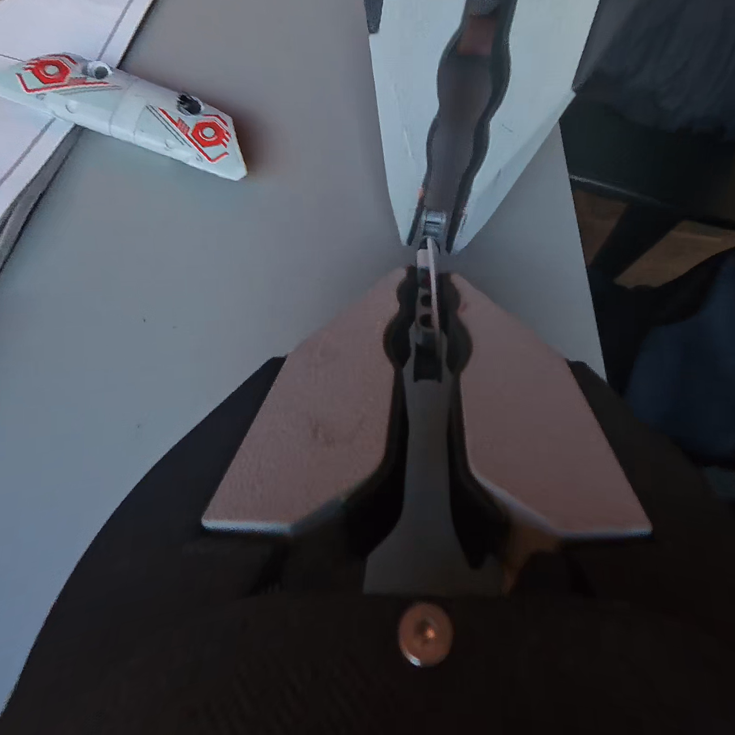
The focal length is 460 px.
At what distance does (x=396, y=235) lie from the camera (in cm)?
18.0

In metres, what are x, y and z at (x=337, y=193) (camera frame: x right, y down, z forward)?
(-0.011, -0.072, 0.182)

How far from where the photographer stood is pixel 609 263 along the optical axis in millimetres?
464

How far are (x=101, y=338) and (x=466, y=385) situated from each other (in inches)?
4.81

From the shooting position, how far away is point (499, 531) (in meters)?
0.071

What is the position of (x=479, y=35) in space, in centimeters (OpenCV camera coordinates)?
(4.9, -14.5, 17.9)

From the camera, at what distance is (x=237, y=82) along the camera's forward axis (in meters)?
0.189

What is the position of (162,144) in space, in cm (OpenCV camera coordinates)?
(-6.9, -7.8, 16.2)

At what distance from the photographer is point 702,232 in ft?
3.674

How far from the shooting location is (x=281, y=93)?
0.191 m

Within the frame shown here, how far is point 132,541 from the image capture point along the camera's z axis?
0.233 ft

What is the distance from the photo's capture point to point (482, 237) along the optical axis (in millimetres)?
186

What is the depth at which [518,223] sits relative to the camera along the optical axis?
19.0cm
